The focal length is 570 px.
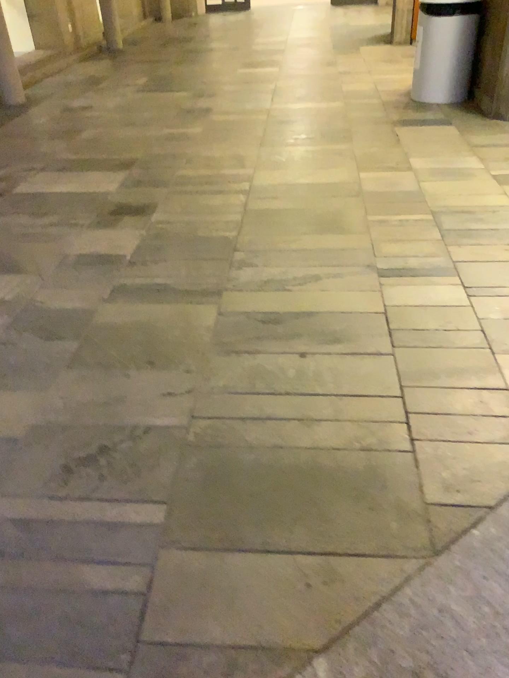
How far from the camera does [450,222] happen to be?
2.62m

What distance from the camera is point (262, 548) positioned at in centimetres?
124

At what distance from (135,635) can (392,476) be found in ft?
2.23

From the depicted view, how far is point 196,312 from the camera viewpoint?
2061mm

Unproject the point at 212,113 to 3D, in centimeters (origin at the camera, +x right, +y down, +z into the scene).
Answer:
(-34, -178, 463)

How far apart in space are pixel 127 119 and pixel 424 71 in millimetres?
2375

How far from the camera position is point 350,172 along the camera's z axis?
3.25 m

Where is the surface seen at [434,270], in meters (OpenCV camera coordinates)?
(0.72, -0.24, 2.25)

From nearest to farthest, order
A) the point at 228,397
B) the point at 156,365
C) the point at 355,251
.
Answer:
the point at 228,397 → the point at 156,365 → the point at 355,251

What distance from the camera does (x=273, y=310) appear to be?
2053mm

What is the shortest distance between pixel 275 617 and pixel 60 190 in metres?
2.76

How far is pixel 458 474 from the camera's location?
138 cm

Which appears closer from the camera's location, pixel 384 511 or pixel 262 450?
pixel 384 511

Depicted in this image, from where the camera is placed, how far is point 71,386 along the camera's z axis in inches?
68.5

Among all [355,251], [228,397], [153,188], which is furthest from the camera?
[153,188]

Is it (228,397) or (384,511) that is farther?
(228,397)

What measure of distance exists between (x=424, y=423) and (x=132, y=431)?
31.3 inches

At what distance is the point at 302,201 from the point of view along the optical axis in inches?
114

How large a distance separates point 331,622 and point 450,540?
33 cm

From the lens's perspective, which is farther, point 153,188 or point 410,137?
point 410,137

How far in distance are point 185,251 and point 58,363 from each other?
85cm

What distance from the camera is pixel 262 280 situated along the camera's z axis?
223 cm

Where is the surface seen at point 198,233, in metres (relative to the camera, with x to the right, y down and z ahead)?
(-0.25, -0.46, 2.64)
